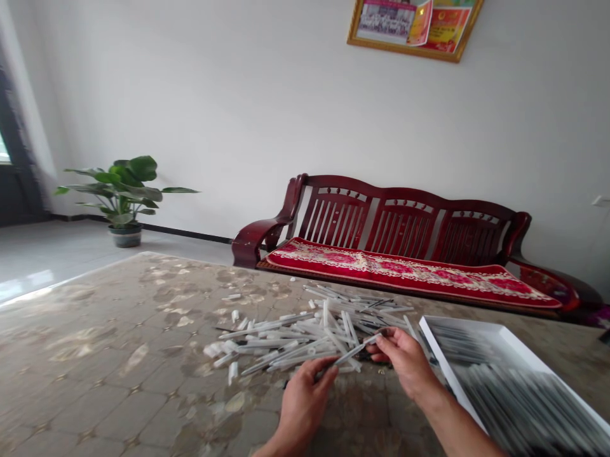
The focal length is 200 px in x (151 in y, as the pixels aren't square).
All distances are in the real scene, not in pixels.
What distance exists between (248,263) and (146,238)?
1.344 meters

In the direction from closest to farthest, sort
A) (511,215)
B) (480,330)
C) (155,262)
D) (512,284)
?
1. (480,330)
2. (155,262)
3. (512,284)
4. (511,215)

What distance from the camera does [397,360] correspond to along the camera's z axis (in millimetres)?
301

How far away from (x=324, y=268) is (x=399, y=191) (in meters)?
0.923

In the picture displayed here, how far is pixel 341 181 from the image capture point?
1412 mm

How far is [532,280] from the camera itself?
99.6cm

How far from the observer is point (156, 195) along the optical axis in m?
1.480

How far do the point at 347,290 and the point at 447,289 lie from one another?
64.7 cm

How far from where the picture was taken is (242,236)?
100.8 centimetres

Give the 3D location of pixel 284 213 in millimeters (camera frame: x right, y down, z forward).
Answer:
(-132, -140, 1479)

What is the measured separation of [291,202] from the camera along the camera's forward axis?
1.437 meters

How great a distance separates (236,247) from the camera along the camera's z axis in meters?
1.030

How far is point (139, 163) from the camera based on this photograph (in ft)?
5.135

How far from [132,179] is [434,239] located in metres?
2.225

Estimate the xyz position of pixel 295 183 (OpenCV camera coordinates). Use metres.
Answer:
(-0.056, -0.408, 1.393)

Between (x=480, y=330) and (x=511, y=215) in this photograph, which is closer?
(x=480, y=330)

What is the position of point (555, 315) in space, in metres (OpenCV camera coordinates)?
(1.263, 0.597, 0.782)

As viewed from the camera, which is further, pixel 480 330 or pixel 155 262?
pixel 155 262

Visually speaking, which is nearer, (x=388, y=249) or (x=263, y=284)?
(x=263, y=284)

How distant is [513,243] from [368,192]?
3.828 feet

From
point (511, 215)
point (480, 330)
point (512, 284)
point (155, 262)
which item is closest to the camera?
point (480, 330)

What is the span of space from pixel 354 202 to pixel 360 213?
0.111 metres

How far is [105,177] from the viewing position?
152.7 cm
